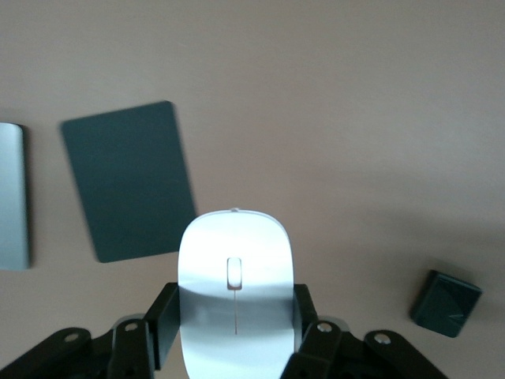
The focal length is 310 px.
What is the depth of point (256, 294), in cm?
14.4
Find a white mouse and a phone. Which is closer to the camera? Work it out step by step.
White mouse: at (235, 293), depth ≈ 14.4 cm
Phone: at (11, 197), depth ≈ 42.5 cm
Depths: 14.4 < 42.5
Closer: white mouse
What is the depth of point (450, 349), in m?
0.464
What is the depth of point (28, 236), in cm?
44.1
